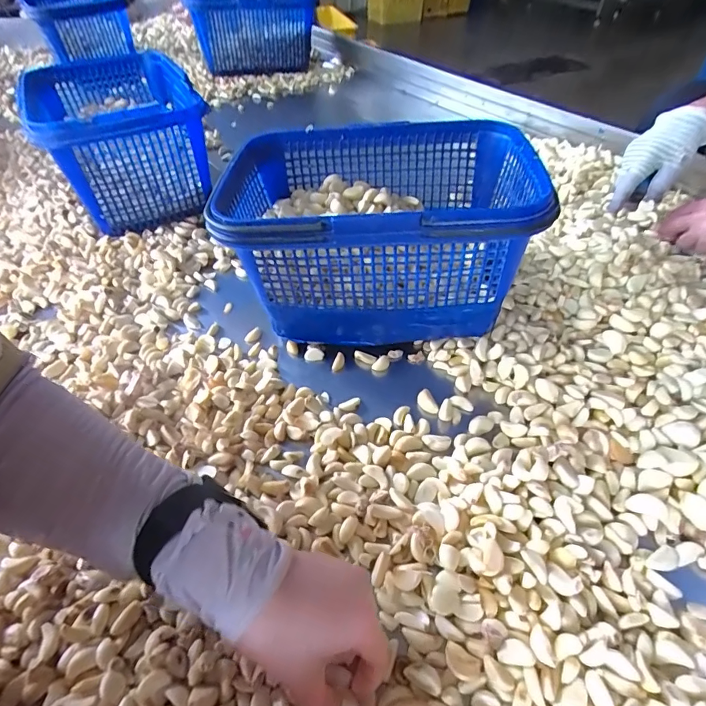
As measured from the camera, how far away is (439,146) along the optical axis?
0.57 m

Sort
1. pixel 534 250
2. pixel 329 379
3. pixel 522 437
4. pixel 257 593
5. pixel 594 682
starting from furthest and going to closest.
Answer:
pixel 534 250 > pixel 329 379 > pixel 522 437 > pixel 594 682 > pixel 257 593

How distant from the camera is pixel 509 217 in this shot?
1.290 feet

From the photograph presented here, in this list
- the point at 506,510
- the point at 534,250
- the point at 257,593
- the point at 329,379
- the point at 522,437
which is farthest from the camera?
the point at 534,250

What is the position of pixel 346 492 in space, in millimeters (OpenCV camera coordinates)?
(-6, 127, 407)

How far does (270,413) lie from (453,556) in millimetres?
231

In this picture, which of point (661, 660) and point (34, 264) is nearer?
point (661, 660)

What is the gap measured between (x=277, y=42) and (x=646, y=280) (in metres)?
1.13

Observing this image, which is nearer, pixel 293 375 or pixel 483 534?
pixel 483 534

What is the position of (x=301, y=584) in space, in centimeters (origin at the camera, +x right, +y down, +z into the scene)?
(-3.1, 14.0, 27.1)

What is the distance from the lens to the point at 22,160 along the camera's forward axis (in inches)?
33.55

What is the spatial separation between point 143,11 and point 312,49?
0.91 metres

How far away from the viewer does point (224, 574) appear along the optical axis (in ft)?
0.86

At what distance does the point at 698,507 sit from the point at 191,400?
1.617 feet

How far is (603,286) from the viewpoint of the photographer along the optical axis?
544 mm

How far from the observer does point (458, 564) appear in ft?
1.16

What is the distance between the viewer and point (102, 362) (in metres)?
0.53

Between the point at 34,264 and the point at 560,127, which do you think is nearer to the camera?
the point at 34,264

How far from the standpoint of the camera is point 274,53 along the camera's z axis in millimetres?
1203

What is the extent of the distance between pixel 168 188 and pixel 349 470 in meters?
0.52

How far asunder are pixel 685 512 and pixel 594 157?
66.5cm

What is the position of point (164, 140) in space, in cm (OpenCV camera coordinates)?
(-26.5, -29.8, 62.7)

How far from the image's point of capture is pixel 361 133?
56.4 centimetres
